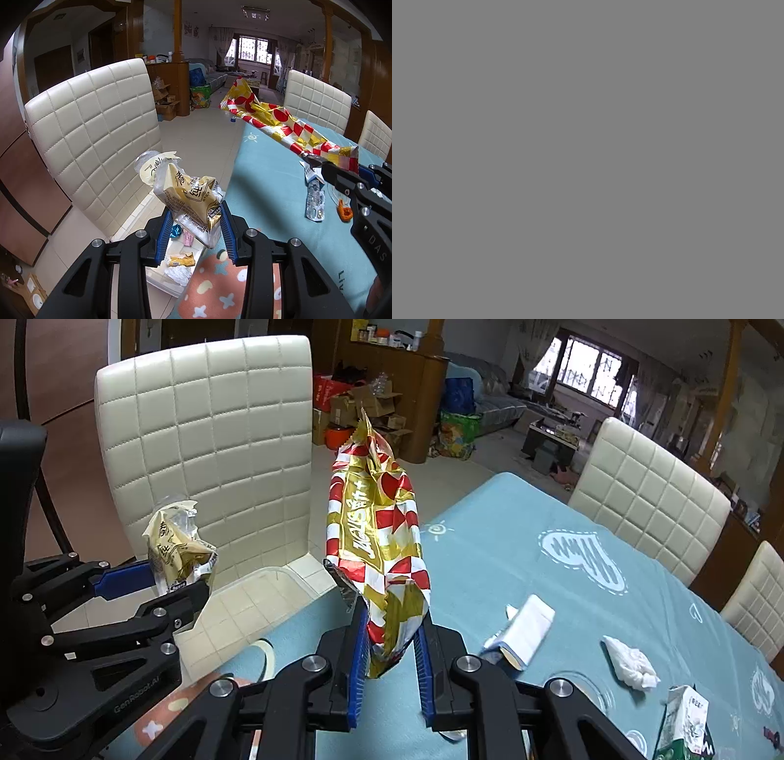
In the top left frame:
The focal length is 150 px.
Question: I'd like to know the distance between the surface at (x=149, y=54) and the blue table at (x=269, y=177). Answer in centimetres. Digits only.
Answer: 266

Question: camera to the surface at (x=199, y=76) distance pls
Answer in centimetres. Digits only.
Answer: 233

Question: Estimate how far from the lens the blue table at (x=269, y=177) is. Answer in centimetres. Digits only.
Answer: 25

Question: How far apart, point to point, are the surface at (x=241, y=175) and the yellow snack wrapper at (x=193, y=196)? Answer in centimetres. Digits only.
Answer: 18

Question: The surface at (x=241, y=175) or the yellow snack wrapper at (x=193, y=196), farther from camera?
Answer: surface at (x=241, y=175)

Question: Let me know the depth of the surface at (x=101, y=53). Answer in centimetres. Digits only.
Answer: 201

Question: Tell me the distance between the surface at (x=199, y=76) and the surface at (x=77, y=143). Answer in centimetres. Digits only.
Answer: 259

Question: Depth estimate for the surface at (x=189, y=113), please. Answer in centimetres. Digits only.
Answer: 232

